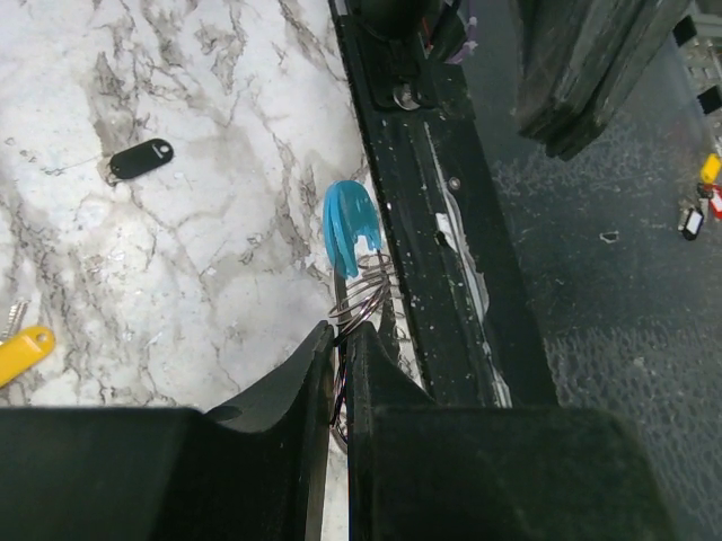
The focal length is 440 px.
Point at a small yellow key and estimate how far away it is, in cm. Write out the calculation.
Location: (34, 343)
Endpoints: (11, 337), (30, 365)
Size in the image = sqrt((30 - 11)**2 + (365 - 337)**2) = 34 px
Real size ~ 2.2 cm
Depth = focal length * real size / size in the image = 440 * 2.2 / 34 = 28.5 cm
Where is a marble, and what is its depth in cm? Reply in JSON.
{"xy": [176, 281], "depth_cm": 32.9}
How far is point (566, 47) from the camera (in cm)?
8.2
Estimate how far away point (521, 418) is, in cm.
3.3
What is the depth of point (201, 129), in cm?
36.4
